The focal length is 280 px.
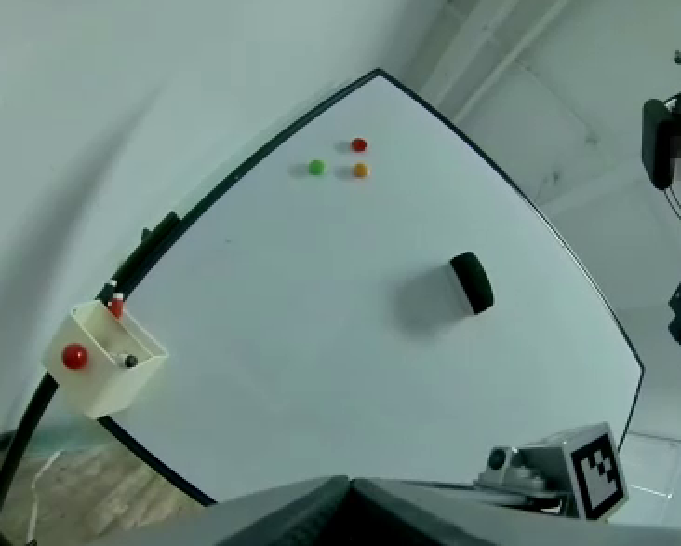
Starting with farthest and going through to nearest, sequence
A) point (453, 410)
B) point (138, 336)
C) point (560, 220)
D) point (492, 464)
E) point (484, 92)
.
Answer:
point (560, 220) > point (484, 92) > point (453, 410) > point (138, 336) > point (492, 464)

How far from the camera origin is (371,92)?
1.982 feet

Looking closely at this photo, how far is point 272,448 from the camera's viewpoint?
0.355 meters

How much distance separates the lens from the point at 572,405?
0.495 m

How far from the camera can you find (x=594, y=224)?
2.199 meters

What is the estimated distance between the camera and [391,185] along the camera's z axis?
1.755ft

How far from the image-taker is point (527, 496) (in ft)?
0.387

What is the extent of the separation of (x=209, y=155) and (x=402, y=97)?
79.2 centimetres

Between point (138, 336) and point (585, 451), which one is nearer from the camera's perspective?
point (585, 451)

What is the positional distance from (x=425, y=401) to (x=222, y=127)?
1137 millimetres

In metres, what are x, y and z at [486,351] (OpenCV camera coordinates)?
(0.279, 0.140, 0.479)

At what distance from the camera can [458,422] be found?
16.79 inches

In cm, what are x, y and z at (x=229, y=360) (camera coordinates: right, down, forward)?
(-16.4, 12.4, 38.3)

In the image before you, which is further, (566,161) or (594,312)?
(566,161)

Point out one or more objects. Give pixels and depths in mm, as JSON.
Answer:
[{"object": "whiteboard", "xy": [311, 293], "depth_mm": 440}]

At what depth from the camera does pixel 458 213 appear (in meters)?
0.553

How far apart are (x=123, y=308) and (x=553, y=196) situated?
3.261m

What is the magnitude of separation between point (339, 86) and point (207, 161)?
97.2 cm
